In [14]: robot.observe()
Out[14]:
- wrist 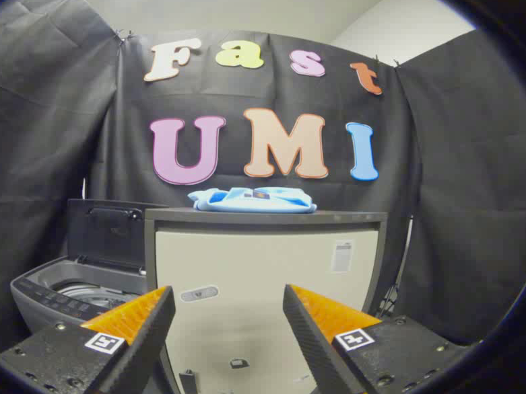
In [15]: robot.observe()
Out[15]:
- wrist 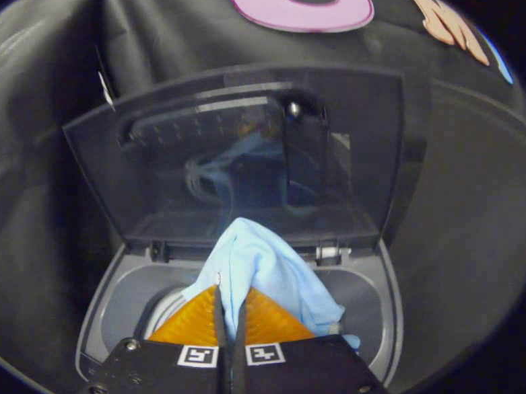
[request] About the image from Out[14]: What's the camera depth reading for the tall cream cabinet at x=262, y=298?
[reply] ~295 millimetres
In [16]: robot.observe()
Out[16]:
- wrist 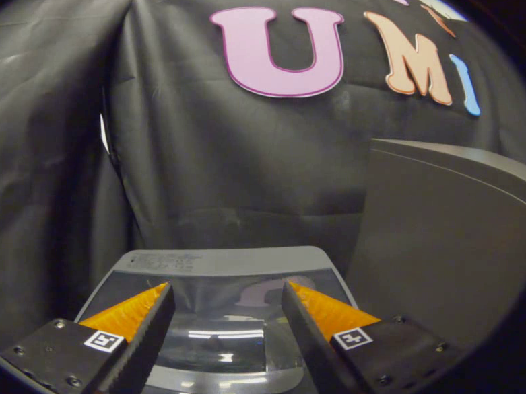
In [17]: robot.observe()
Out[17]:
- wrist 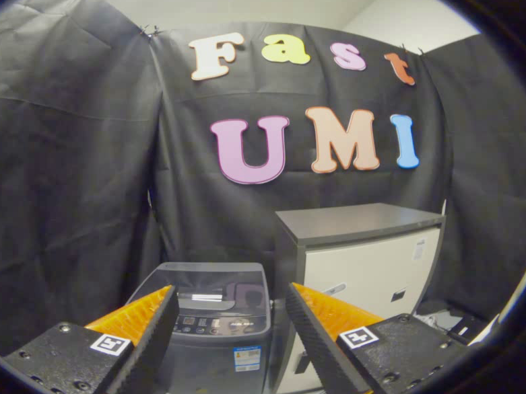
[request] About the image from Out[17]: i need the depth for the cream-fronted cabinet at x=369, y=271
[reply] ~314 millimetres
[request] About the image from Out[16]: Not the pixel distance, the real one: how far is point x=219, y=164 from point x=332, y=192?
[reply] ~220 millimetres
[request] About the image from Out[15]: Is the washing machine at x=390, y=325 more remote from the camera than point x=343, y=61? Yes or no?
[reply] no
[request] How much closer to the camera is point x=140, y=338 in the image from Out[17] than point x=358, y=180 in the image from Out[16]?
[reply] 350 millimetres
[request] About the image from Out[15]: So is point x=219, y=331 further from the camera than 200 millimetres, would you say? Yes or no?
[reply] no
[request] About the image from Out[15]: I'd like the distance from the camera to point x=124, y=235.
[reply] ~297 millimetres
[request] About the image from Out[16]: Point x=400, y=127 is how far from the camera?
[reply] ~397 millimetres
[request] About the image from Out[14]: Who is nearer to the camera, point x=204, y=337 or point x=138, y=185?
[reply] point x=204, y=337
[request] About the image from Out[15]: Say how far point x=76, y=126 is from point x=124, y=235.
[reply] ~206 millimetres
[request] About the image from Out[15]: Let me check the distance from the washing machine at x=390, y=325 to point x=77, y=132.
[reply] ~439 millimetres
